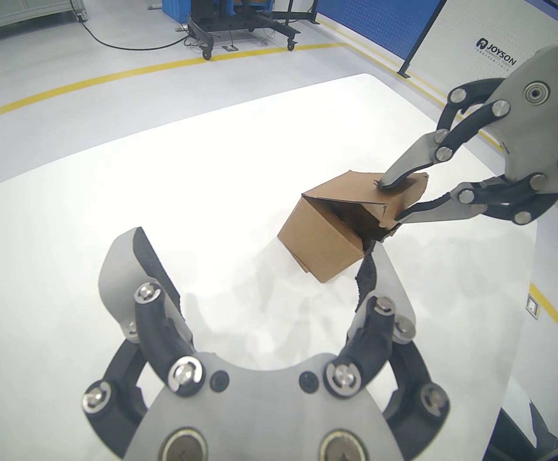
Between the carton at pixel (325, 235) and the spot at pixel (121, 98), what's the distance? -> 168.7 cm
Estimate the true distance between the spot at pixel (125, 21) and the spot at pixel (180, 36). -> 64.8 cm
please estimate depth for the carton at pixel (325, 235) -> 19.7 cm
